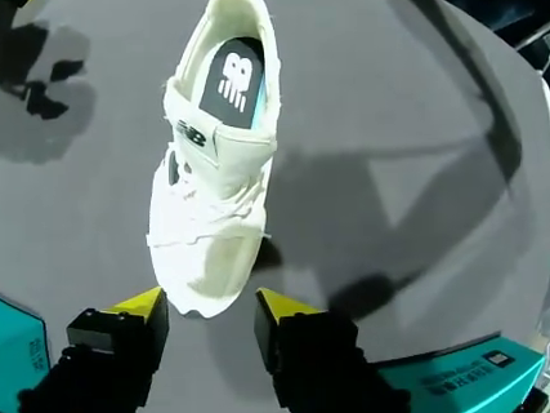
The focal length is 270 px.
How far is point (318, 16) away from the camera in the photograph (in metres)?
0.296

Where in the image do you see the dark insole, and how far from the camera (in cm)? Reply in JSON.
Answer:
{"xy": [237, 81], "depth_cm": 23.7}

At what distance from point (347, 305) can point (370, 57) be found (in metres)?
0.306

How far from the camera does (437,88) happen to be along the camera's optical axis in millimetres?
324

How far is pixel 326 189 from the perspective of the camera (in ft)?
0.957

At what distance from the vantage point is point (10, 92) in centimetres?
22.4

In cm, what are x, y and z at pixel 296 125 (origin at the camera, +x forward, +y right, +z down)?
(28.8, 2.5, -8.6)

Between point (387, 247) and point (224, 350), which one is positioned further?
point (387, 247)

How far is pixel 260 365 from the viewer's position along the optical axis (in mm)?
277

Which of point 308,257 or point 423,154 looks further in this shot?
point 423,154

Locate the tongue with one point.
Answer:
(220, 140)

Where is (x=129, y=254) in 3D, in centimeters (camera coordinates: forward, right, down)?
(25.6, -15.1, 5.3)

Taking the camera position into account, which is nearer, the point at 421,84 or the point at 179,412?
the point at 179,412

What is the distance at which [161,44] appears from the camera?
26.4 cm

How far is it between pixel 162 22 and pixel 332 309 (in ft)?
1.314

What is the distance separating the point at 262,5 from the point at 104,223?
264 millimetres

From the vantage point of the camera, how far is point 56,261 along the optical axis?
0.239m

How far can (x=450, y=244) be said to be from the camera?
322mm

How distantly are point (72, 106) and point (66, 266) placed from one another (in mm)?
195
